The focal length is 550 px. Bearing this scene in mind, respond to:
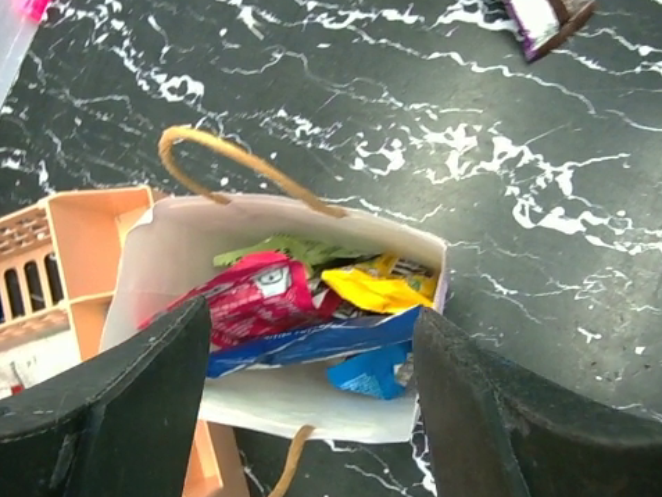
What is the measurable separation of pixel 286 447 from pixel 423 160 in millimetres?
256

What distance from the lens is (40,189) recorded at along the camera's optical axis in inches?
20.14

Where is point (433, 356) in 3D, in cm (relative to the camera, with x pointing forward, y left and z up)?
(12.0, -2.2, -2.4)

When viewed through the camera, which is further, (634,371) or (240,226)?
(634,371)

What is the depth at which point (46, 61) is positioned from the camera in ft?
1.716

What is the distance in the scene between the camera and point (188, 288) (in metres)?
0.305

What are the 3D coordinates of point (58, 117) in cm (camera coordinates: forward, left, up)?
(51.4, 26.2, 12.6)

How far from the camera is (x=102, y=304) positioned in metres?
0.421

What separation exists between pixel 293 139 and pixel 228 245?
16.7 cm

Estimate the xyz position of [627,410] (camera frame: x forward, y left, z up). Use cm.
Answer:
(38.8, -21.0, -11.4)

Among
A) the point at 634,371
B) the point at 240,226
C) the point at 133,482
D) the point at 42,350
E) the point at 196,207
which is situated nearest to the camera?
the point at 133,482

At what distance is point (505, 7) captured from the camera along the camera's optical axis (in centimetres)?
42.8

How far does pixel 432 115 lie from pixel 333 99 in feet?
0.272

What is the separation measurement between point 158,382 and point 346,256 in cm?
23.2

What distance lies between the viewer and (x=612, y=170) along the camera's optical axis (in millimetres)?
404

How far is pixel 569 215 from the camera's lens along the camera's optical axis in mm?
408

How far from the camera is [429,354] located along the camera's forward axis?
12.5 cm

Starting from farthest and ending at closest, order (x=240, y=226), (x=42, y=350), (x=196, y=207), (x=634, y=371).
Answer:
1. (x=42, y=350)
2. (x=634, y=371)
3. (x=240, y=226)
4. (x=196, y=207)

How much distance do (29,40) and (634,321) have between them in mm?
595

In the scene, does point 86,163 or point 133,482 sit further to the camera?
point 86,163

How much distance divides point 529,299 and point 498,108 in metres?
0.148

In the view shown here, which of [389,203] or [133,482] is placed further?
[389,203]

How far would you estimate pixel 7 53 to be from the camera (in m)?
0.528
